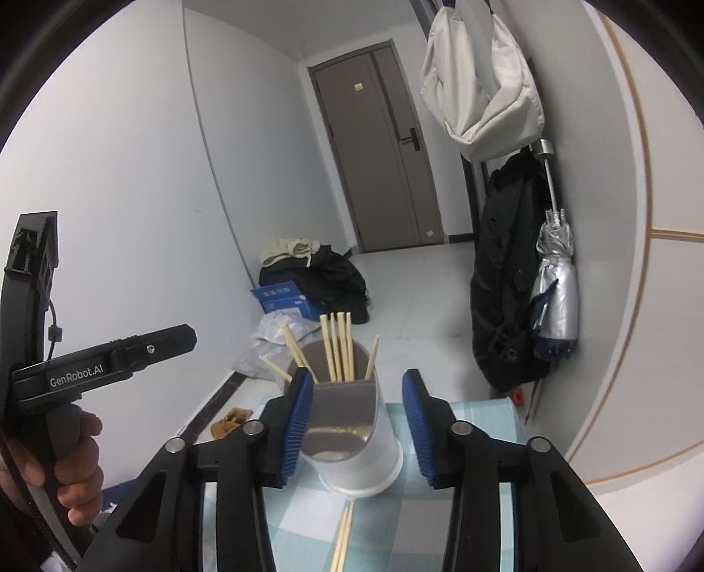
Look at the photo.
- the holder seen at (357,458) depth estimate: 0.23 m.
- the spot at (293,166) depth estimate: 1.85 m.
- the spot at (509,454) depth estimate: 0.07 m.
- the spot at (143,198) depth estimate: 0.79 m.
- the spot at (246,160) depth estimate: 1.37 m.
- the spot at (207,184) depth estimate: 1.12 m.
